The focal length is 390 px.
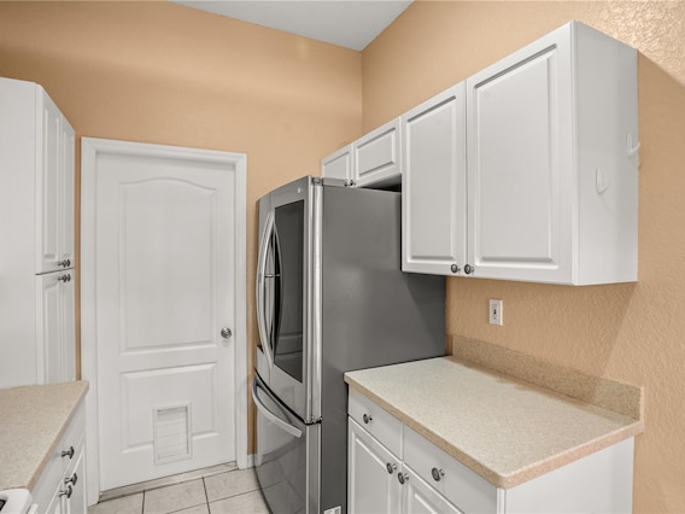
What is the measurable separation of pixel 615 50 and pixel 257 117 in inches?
80.6

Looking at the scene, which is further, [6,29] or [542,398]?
[6,29]

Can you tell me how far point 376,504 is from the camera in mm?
1526

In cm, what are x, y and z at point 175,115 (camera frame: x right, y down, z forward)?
(-105, -89, 243)

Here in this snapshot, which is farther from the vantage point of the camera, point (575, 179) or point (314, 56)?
point (314, 56)

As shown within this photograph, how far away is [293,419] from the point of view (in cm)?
179

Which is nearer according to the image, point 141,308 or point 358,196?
point 358,196

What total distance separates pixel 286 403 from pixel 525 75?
1.71 meters

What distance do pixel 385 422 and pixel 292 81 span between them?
7.66 ft

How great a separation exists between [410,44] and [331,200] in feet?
4.54

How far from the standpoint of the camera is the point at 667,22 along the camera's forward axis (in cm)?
123

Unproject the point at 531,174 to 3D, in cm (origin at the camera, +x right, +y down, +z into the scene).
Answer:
(62, -27, 127)

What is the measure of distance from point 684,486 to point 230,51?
3062mm

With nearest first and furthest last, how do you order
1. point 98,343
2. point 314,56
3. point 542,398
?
1. point 542,398
2. point 98,343
3. point 314,56

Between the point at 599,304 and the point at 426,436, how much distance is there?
31.5 inches

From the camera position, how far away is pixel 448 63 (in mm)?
2137

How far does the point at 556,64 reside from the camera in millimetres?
1195

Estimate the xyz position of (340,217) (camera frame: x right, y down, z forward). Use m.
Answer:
(-0.01, -0.18, 1.76)

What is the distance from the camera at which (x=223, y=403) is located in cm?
257

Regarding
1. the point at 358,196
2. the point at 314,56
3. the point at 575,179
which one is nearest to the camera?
the point at 575,179

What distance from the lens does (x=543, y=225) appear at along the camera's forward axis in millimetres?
1230

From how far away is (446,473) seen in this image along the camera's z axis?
3.88ft

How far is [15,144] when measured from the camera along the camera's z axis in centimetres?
156
